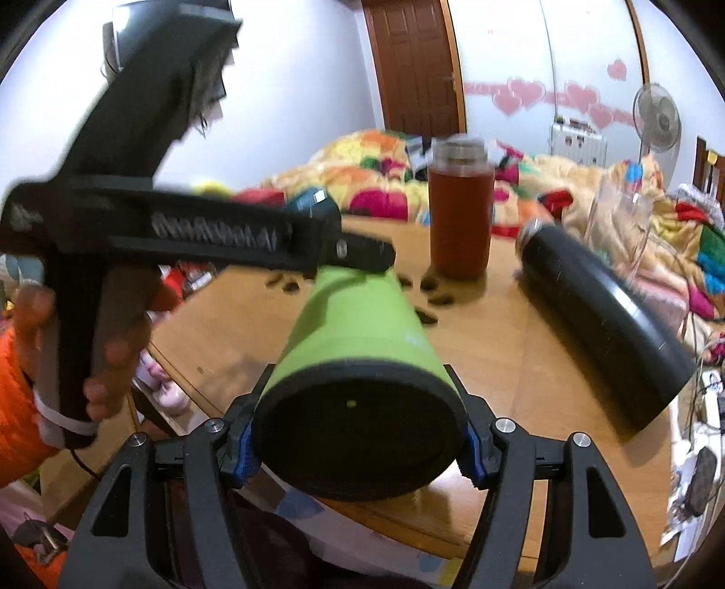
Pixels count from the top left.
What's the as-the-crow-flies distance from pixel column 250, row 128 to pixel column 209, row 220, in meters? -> Just about 1.729m.
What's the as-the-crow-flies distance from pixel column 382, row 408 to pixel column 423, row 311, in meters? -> Just about 0.170m.
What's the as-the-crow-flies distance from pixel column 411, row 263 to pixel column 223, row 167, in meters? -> Just about 1.431m.
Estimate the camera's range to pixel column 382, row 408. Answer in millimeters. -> It's about 73mm away.
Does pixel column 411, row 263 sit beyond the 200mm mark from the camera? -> yes
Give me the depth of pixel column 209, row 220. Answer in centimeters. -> It's about 6.4cm away.
